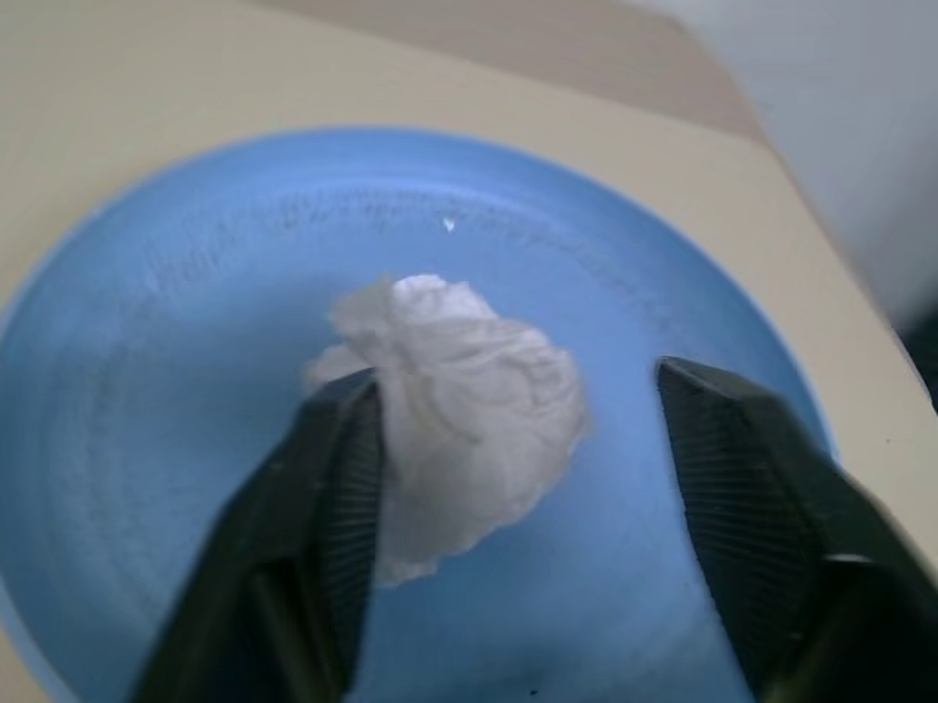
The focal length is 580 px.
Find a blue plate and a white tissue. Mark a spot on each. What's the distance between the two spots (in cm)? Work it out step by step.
Blue plate: pixel (157, 343), depth ≈ 14.8 cm
White tissue: pixel (484, 403), depth ≈ 10.3 cm
Gap across the image ≈ 8.3 cm
Depth gap = 14.8 - 10.3 = 4.5 cm
Distance = sqrt(gap across the image^2 + depth gap^2) = sqrt(8.3^2 + 4.5^2) = 9.4 cm
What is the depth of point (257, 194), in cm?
18.2
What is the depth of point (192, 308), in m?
0.158
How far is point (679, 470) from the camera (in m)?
0.093
